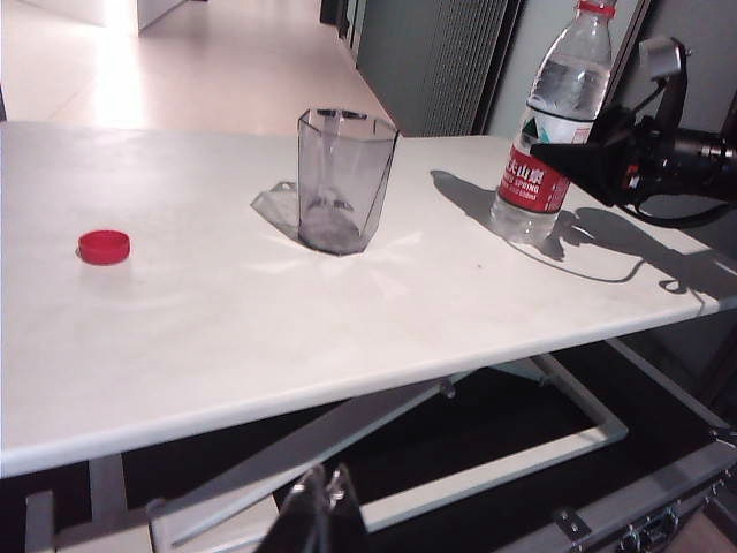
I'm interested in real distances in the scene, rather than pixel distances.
(1) I'd like to know the distance between point (306,313) and point (706,391).
Solution: Approx. 1121 millimeters.
(2) I'd like to know the distance between point (242,61) and point (494,65).
Solution: Approx. 2525 millimeters.
(3) I'd like to know the distance between point (213,304) and point (302,101).
Solution: Approx. 3534 millimeters.
(4) So which is further, point (302,101) or point (494,65)?
Solution: Point (302,101).
(5) i need the depth for point (242,61)
Solution: Approx. 4254 millimeters.
